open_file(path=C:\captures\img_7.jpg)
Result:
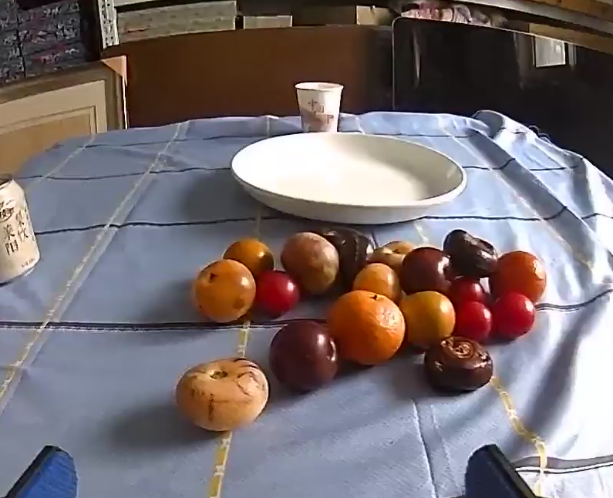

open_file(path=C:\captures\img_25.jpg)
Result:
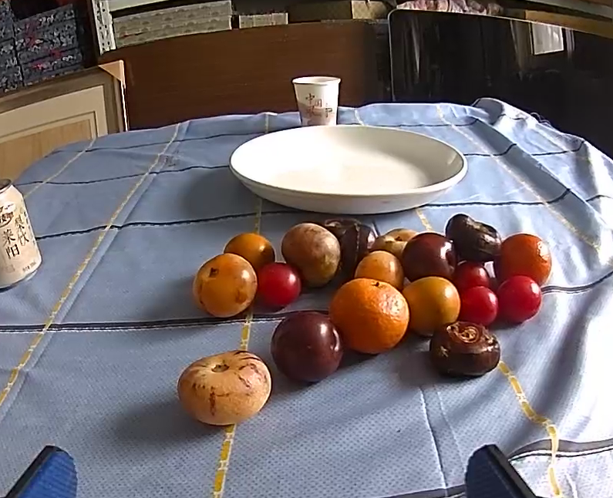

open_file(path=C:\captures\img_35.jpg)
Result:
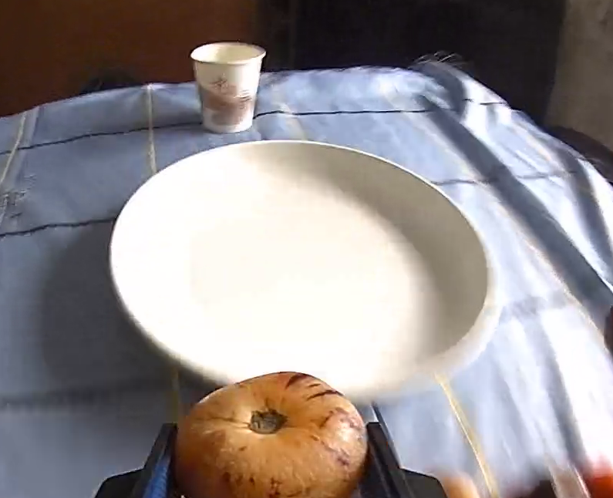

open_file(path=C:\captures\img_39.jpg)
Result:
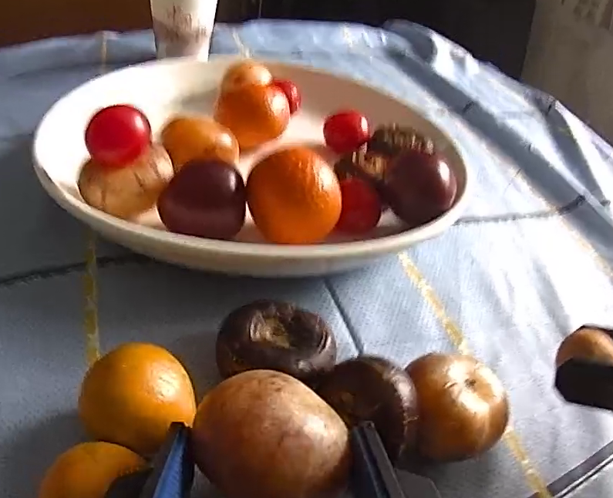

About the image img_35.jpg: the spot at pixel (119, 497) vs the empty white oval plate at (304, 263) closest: spot at pixel (119, 497)
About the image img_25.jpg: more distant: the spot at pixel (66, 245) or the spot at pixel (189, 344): spot at pixel (66, 245)
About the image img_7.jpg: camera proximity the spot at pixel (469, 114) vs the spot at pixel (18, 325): spot at pixel (18, 325)
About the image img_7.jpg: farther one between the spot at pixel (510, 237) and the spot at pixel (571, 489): spot at pixel (510, 237)
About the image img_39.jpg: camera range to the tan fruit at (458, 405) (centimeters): 14.4
